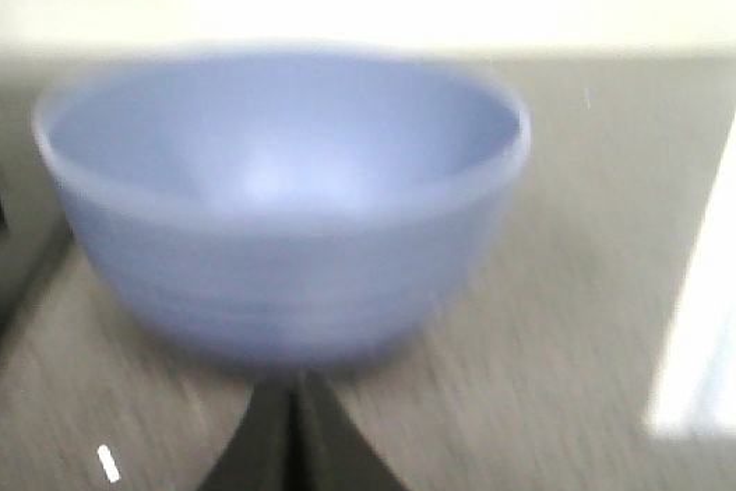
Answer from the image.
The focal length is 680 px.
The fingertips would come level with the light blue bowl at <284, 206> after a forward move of 164 mm.
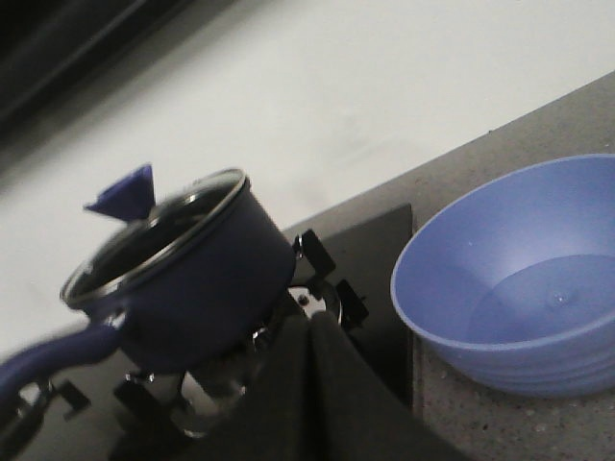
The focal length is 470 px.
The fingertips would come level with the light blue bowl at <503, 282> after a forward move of 169 mm.
